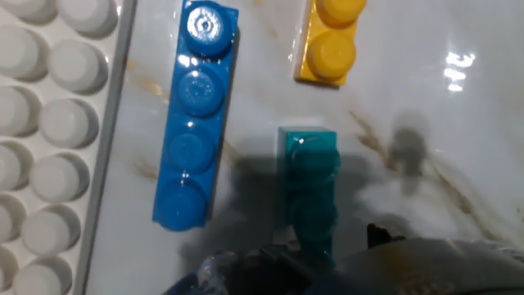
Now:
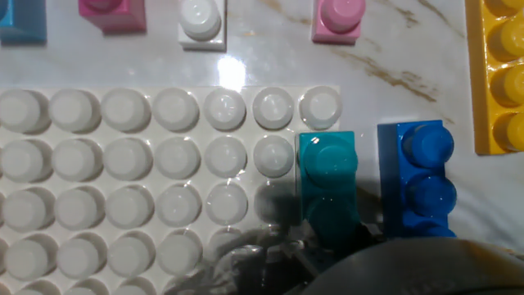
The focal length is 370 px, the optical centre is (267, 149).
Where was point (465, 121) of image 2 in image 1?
[290, 39]
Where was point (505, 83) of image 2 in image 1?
out of view
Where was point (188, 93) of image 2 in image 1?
out of view
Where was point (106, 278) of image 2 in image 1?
out of view
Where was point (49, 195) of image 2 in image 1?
out of view
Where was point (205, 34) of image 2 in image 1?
out of view
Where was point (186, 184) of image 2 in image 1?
out of view
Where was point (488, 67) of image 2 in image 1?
out of view
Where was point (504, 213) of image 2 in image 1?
hidden
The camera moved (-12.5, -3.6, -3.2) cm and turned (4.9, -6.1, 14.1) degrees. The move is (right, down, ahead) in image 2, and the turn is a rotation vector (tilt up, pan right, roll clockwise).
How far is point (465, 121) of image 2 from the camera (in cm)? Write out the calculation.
Match in image 1: (290, 39)
Lens distortion: small
Corrected for the turn = (290, 39) rotated by (-4.9, 6.1, -14.1) degrees = (305, 65)
Parallax in x = 305 - 465 = -160 px
Pixels from centre = 305 - 267 = 38 px
Depth = (focal length · move right - pixels from centre · move ahead) / parallax = (370 · (-12.5) - 38 · (-3.2)) / (-160) = (-4625 - (-121.6)) / (-160) = -4503.4 / (-160) = 28.1 cm
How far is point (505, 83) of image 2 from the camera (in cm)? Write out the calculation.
Match in image 1: out of view, so can't triangulate
Depth ≈ 25.2 cm
